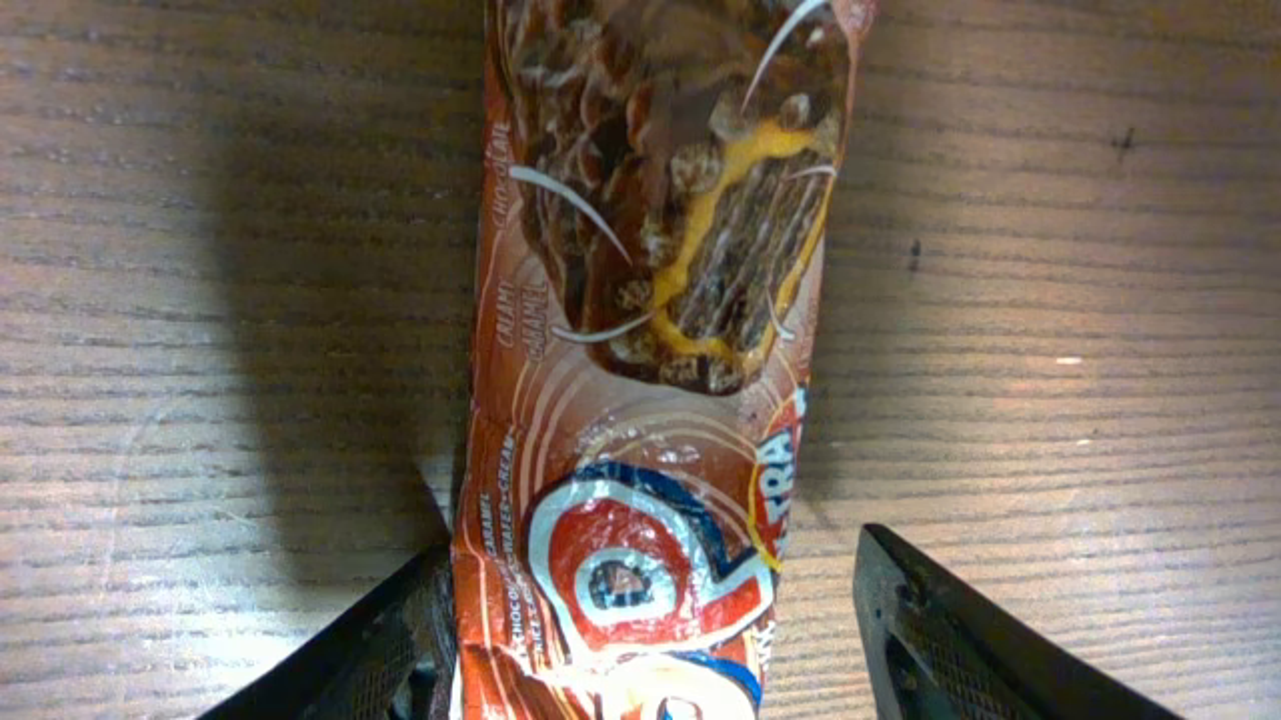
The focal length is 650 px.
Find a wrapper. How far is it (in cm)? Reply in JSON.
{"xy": [669, 103], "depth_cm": 5.9}
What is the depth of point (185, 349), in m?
0.081
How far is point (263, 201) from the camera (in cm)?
7.8
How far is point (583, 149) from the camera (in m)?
0.061
